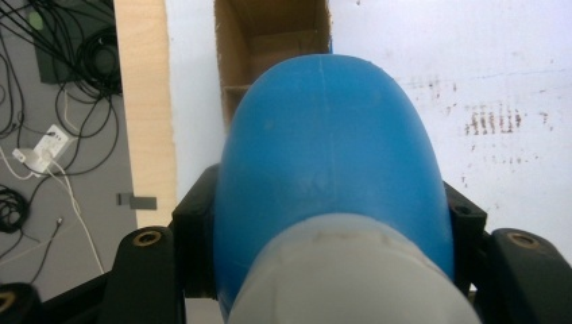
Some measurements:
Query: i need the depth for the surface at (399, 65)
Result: 0.401 m
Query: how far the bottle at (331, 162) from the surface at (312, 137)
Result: 0.008 m
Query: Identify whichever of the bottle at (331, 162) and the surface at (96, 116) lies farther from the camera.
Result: The surface at (96, 116)
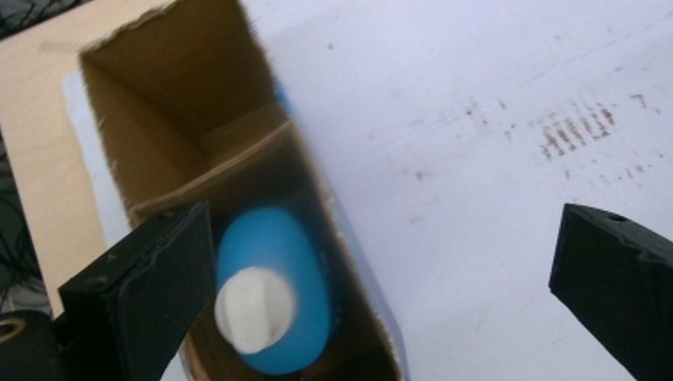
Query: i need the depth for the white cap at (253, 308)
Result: 0.151 m
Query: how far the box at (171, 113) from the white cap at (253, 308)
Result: 0.216 m
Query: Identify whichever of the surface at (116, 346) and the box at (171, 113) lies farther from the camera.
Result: The box at (171, 113)
